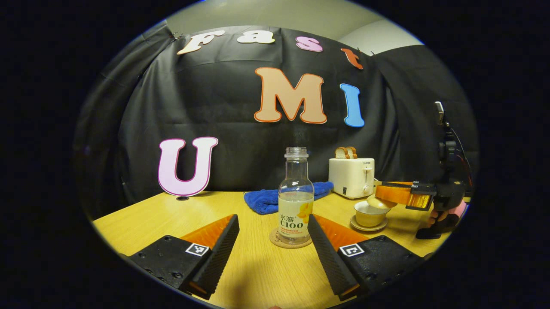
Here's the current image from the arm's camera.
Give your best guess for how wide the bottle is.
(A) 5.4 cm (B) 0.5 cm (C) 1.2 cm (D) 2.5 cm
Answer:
(A) 5.4 cm
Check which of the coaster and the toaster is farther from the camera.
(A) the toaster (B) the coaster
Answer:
(A) the toaster
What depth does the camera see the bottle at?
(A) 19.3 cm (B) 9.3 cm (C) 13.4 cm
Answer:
(A) 19.3 cm
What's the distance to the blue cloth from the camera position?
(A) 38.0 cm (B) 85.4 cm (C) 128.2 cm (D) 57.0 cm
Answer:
(A) 38.0 cm
